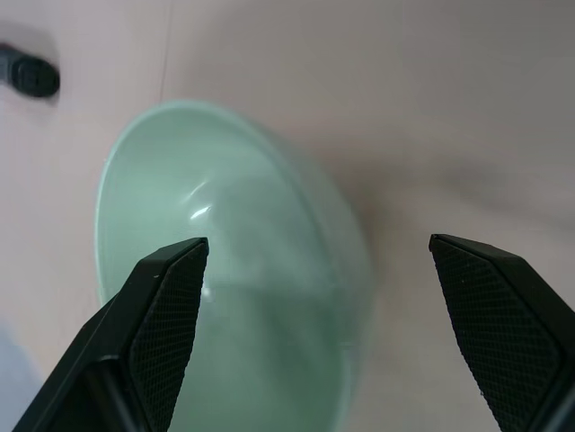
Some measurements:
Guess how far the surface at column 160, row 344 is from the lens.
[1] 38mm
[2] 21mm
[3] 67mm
[3] 67mm

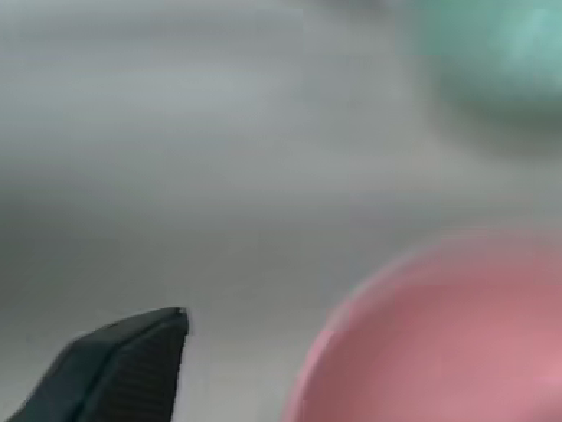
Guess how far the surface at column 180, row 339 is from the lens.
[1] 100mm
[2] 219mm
[1] 100mm

